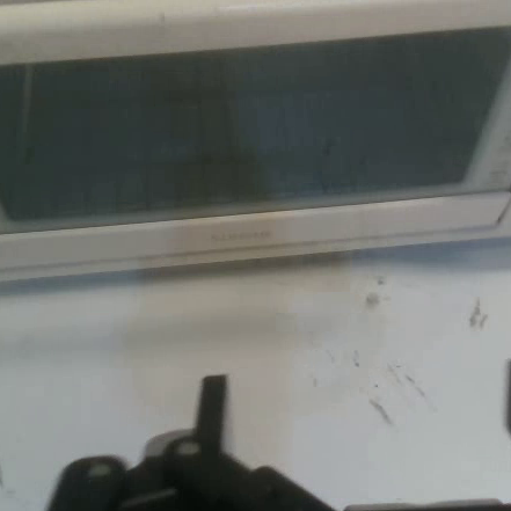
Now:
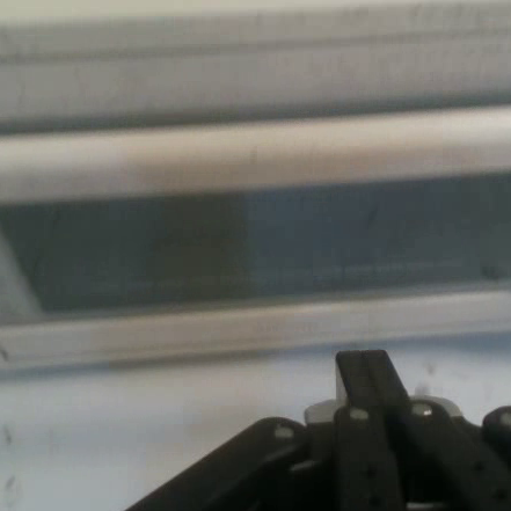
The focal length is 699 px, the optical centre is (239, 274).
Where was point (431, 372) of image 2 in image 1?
[381, 283]
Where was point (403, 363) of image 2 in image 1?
[357, 275]
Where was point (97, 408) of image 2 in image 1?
[69, 320]
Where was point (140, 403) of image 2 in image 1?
[109, 316]
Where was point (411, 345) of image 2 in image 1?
[363, 257]
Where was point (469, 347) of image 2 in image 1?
[419, 261]
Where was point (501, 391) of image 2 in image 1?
[446, 299]
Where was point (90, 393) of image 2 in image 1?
[62, 307]
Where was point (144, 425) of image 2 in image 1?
[112, 335]
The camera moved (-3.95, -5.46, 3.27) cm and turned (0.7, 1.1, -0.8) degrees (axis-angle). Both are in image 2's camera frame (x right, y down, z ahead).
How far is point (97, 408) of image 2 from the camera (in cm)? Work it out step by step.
Same point in image 1: (69, 320)
Lens distortion: small
Without the rotation = (69, 320) rotated by (-0.7, -1.1, 0.8) degrees = (54, 326)
Shift in y = 326 - 408 = -82 px
Pixels from centre = 326 - 274 = 52 px
Depth = (focal length × move down - pixels from centre × move ahead) / shift = (699 × (-5.46) - 52 × 3.27) / (-82) = (-3816.54 - 170.04) / (-82) = -3986.58 / (-82) = 48.6 cm
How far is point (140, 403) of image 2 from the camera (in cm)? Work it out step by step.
Same point in image 1: (109, 316)
Lens distortion: small
Without the rotation = (109, 316) rotated by (-0.7, -1.1, 0.8) degrees = (94, 323)
Shift in y = 323 - 403 = -80 px
Pixels from centre = 323 - 274 = 49 px
Depth = (focal length × move down - pixels from centre × move ahead) / shift = (699 × (-5.46) - 49 × 3.27) / (-80) = (-3816.54 - 160.23) / (-80) = -3976.77 / (-80) = 49.7 cm
